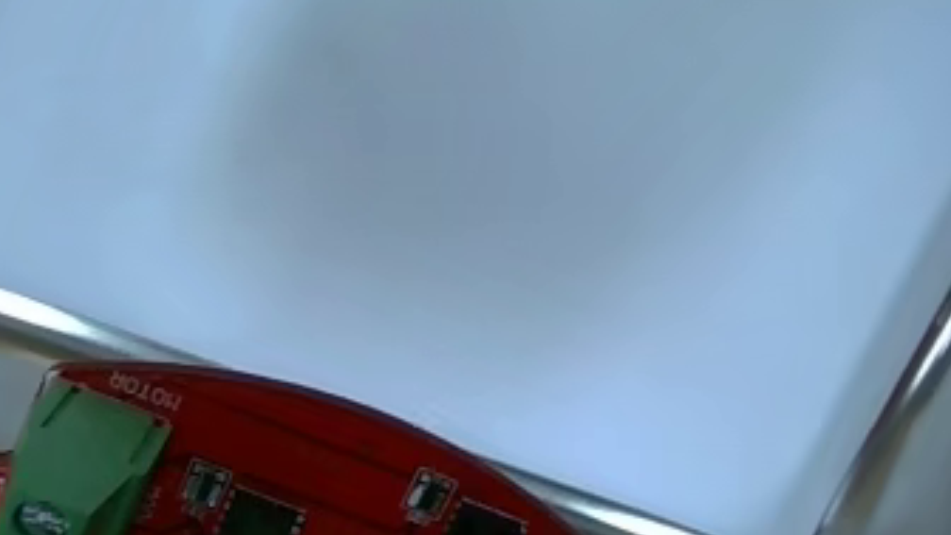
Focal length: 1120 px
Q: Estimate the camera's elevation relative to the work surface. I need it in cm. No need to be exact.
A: 20cm
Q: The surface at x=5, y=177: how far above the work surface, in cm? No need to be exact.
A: 0cm
